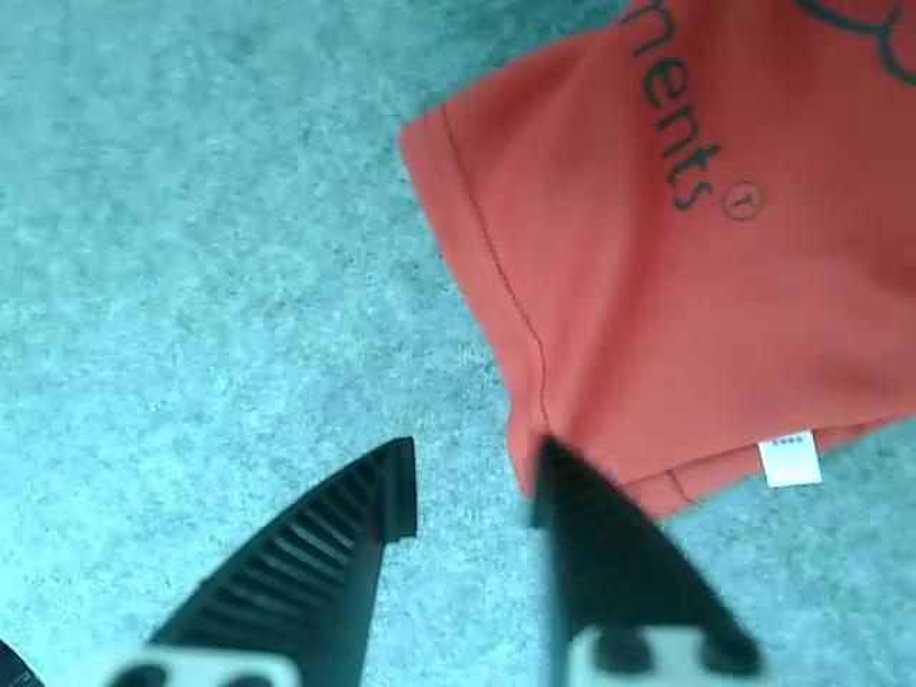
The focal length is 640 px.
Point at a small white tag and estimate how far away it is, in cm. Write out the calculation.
Location: (790, 457)
Opposite edges: (785, 436), (794, 484)
Apparent size = √((794 - 785)² + (484 - 436)²) = 49 px
True size ≈ 1.6 cm
Distance from the camera = focal length · true size / apparent size = 640 · 1.6 / 49 = 20.9 cm
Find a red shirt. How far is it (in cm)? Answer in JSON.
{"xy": [669, 201], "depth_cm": 19.9}
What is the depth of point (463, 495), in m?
0.252
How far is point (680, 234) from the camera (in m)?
0.202
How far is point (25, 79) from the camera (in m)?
0.250
